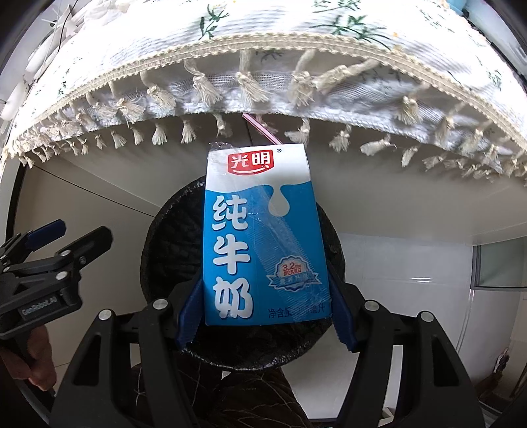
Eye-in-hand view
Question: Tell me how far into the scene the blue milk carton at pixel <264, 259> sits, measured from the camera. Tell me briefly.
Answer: The depth of the blue milk carton at pixel <264, 259> is 0.097 metres.

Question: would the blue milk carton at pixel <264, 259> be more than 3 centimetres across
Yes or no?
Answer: yes

